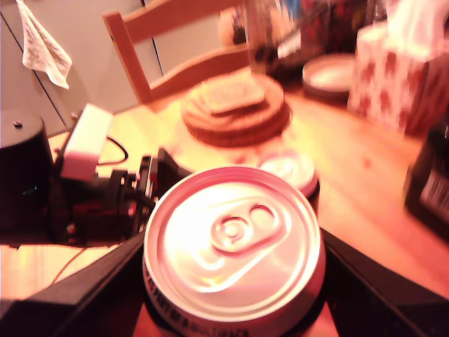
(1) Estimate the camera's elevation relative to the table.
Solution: 310mm
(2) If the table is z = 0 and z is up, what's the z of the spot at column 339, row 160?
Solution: 0mm
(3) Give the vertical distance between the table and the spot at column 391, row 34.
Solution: 127mm
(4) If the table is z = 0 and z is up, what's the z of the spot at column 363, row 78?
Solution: 67mm
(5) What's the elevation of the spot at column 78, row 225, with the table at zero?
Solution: 119mm
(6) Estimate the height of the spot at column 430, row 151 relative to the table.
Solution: 90mm
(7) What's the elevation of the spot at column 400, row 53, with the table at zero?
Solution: 119mm
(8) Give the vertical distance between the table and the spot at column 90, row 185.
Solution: 132mm
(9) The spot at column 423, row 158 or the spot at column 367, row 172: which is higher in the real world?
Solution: the spot at column 423, row 158
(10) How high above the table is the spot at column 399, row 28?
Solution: 134mm
